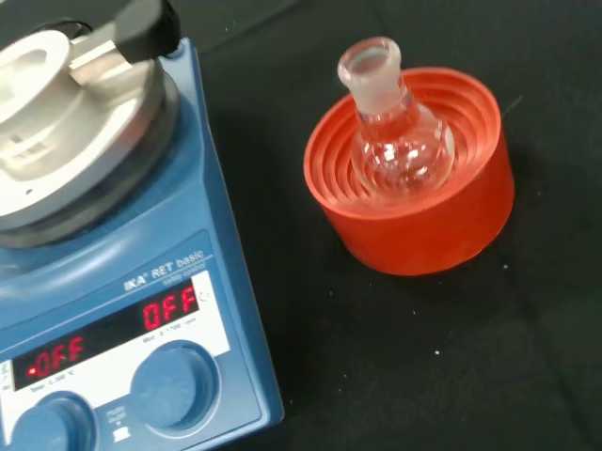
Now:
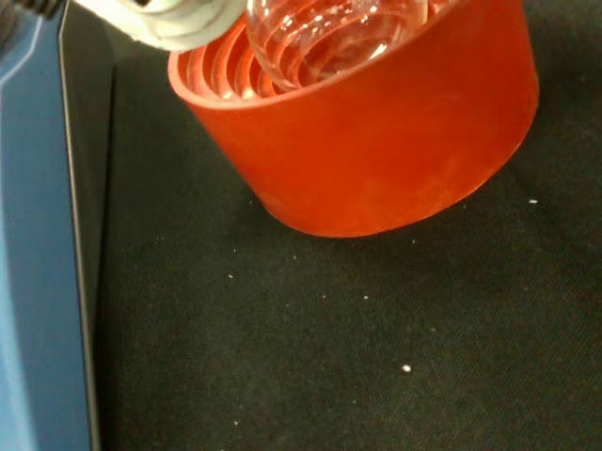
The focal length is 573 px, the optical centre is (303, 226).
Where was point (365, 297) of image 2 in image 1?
[414, 312]
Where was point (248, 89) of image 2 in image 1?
[349, 187]
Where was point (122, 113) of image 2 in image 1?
[230, 158]
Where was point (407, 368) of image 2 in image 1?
[437, 352]
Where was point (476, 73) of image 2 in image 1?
[481, 203]
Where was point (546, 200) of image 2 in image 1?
[513, 267]
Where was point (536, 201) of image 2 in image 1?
[508, 266]
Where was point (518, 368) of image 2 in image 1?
[492, 355]
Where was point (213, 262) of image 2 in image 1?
[319, 281]
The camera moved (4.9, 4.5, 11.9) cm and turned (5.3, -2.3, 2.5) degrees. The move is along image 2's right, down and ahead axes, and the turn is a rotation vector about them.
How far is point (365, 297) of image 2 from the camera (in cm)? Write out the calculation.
In image 1: (414, 312)
Lens distortion: small
Corrected for the turn = (414, 312) rotated by (-5.3, 2.3, -2.5) degrees = (445, 363)
Disparity in x = 445 - 365 = 80 px
Pixels from centre = 445 - 303 = 142 px
Depth = (focal length * move right - pixels from centre * move ahead) / disparity = (573 * 4.9 - 142 * 11.9) / 80 = (2807.7 - 1689.8) / 80 = 1117.9 / 80 = 14.0 cm
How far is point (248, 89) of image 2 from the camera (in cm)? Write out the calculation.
In image 1: (349, 187)
Lens distortion: small
Corrected for the turn = (349, 187) rotated by (-5.3, 2.3, -2.5) degrees = (372, 238)
Disparity in y = 238 - 89 = 149 px
Pixels from centre = 238 - 226 = 12 px
Depth = (focal length * move down - pixels from centre * move ahead) / disparity = (573 * 4.5 - 12 * 11.9) / 149 = (2578.5 - 142.8) / 149 = 2435.7 / 149 = 16.3 cm
